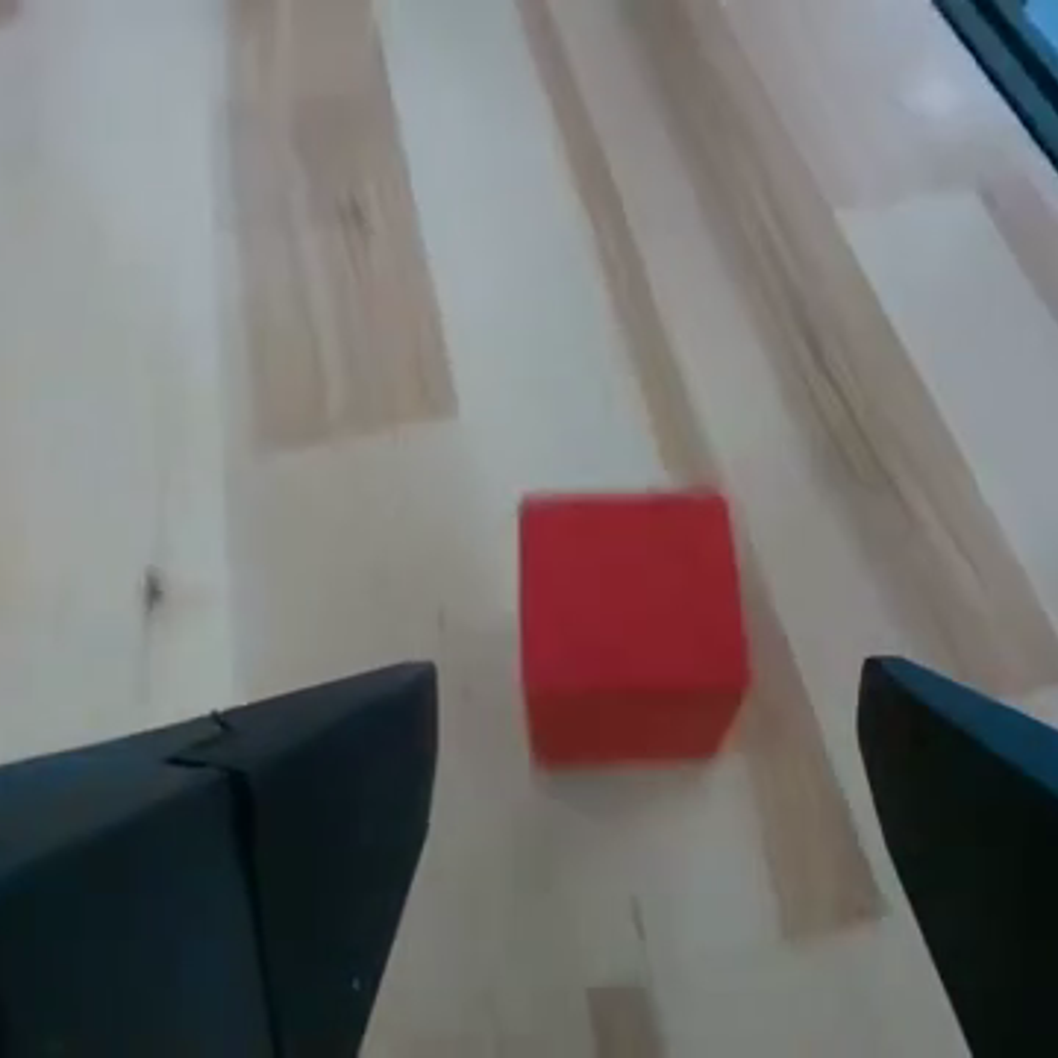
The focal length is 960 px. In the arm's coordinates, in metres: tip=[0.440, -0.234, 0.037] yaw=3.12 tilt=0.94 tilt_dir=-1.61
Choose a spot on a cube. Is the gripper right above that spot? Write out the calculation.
Cube: at (633, 624)
Where the gripper would land: (626, 807)
Error right in the image ≈ -0.001 m
Error up in the image ≈ 0.014 m
Image right, in the arm's axes = (cos(yaw), sin(yaw)) = (cos(3.12), sin(3.12)) = (-1.000, 0.022)
Image up, in the arm's axes = (-sin(yaw), cos(yaw)) = (-0.022, -1.000)
Move = error right * image right + error up * image up = -0.001 * (-1.000, 0.022) + 0.014 * (-0.022, -1.000) = (0.001, -0.014) m
Target = tip + move = (0.440, -0.234) + (0.001, -0.014) = (0.441, -0.248) m
Length of the move = sqrt(0.001^2 + (-0.014)^2) = 0.014 m
Lined up (within 0.02 m)? 0.014 < 0.02, so yes
